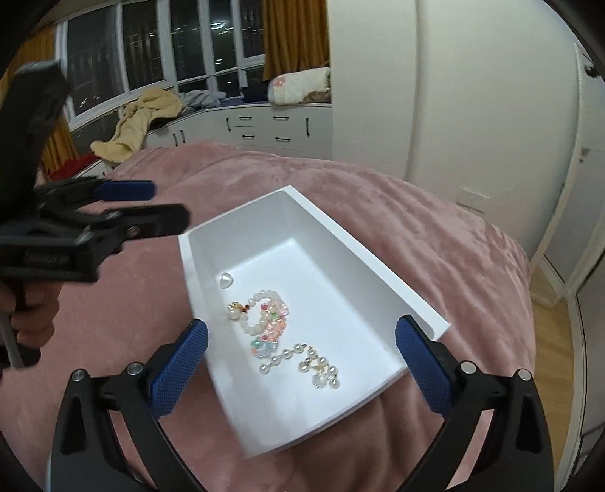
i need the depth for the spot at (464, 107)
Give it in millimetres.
664 mm.

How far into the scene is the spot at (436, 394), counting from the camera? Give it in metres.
0.065 m.

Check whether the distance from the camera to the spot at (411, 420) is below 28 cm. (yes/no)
Yes.

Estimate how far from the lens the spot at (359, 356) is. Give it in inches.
9.7 in.

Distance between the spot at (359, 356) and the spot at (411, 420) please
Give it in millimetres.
101 mm.

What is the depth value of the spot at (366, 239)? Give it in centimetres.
36.0 cm.

